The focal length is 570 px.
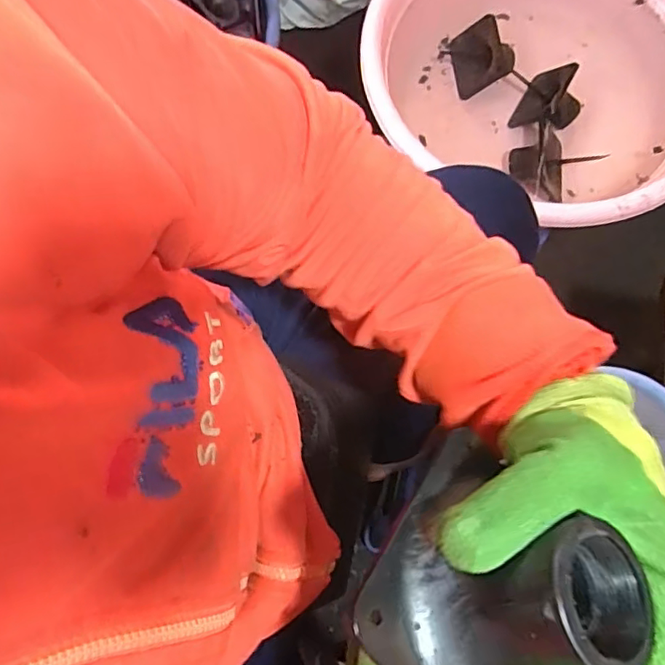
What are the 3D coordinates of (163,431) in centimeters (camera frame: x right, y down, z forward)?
(-5.9, 3.5, 20.1)

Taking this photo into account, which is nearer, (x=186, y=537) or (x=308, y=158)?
(x=186, y=537)

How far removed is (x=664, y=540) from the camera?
7.49 inches

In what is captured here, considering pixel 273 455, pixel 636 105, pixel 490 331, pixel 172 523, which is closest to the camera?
pixel 172 523

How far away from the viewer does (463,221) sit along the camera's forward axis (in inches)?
10.95

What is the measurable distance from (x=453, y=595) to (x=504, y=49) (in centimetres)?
76.4

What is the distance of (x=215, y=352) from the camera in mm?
225

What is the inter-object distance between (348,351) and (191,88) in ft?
0.921

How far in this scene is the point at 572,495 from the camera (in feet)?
0.602

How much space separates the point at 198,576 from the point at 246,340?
0.469 feet

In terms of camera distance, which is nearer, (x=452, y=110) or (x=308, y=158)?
(x=308, y=158)

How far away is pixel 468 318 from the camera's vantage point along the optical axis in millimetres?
256

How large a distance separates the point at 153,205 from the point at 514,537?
0.147m

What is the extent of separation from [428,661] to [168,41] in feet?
0.687

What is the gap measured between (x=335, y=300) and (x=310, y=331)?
136 millimetres

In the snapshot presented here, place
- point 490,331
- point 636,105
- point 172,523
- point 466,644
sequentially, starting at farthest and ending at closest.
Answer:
point 636,105 > point 490,331 > point 172,523 > point 466,644

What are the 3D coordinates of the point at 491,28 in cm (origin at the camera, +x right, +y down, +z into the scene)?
(21.1, -40.4, 76.2)

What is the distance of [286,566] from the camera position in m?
0.328

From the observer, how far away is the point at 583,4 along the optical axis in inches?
30.54

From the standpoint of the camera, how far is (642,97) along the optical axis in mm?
769

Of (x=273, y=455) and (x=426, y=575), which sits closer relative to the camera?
(x=426, y=575)

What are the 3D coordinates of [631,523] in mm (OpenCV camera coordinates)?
(101, 64, 193)

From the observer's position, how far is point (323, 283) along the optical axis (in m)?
0.304
